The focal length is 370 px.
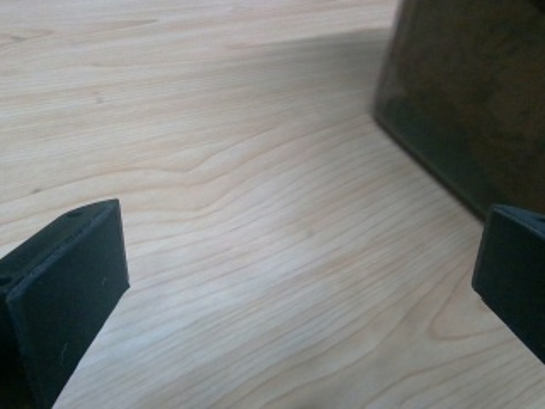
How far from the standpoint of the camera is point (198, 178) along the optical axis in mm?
177

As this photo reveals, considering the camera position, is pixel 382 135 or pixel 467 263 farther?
pixel 382 135

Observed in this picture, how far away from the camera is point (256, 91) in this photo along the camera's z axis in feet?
0.758

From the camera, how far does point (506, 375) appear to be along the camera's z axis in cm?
13.6

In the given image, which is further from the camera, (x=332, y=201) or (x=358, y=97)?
(x=358, y=97)

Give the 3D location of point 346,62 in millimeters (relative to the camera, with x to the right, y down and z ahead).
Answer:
(54, -104, 271)

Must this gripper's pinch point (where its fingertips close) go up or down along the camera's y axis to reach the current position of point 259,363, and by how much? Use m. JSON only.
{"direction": "down", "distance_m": 0.049}

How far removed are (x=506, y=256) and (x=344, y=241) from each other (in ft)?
0.277

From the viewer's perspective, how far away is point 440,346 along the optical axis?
0.457 ft

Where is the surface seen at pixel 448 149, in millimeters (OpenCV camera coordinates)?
(88, -28, 186)

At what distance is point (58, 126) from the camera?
0.188 meters

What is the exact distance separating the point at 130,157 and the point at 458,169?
16.3 centimetres

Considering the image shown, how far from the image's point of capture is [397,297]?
150 millimetres

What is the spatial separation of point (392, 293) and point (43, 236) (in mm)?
127

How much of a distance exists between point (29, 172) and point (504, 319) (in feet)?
0.618

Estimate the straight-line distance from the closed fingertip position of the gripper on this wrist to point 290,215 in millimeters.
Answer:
58

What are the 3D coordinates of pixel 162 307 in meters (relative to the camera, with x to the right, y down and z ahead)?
(-0.041, 0.038, 0.136)

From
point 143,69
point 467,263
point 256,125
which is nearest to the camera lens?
point 467,263

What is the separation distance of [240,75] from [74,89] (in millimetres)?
101

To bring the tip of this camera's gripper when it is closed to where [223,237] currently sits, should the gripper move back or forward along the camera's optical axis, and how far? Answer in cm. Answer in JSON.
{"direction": "forward", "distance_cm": 4.5}

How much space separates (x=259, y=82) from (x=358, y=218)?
0.117 meters

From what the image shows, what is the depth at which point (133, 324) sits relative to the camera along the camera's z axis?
13.0 centimetres

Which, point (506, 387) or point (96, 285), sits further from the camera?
point (506, 387)

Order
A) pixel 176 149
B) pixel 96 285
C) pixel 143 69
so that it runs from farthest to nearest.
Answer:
pixel 143 69 → pixel 176 149 → pixel 96 285

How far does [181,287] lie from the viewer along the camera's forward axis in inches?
5.59

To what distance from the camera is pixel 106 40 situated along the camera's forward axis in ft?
0.815

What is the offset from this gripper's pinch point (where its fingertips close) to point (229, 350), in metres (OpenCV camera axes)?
(-0.023, 0.045, 0.017)
